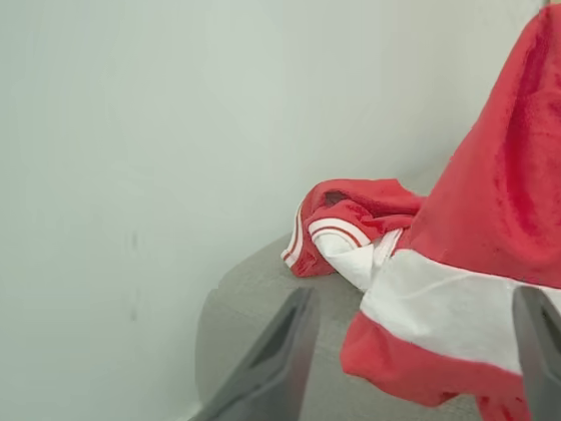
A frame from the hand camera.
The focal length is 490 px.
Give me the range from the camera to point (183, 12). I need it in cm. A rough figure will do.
65 cm.
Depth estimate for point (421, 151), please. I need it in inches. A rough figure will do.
42 in.
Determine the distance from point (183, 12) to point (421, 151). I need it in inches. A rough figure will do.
24 in.
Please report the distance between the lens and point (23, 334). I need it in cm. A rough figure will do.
58 cm.
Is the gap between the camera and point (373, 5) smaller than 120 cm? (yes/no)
Yes.
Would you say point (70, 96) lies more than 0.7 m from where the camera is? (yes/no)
No.
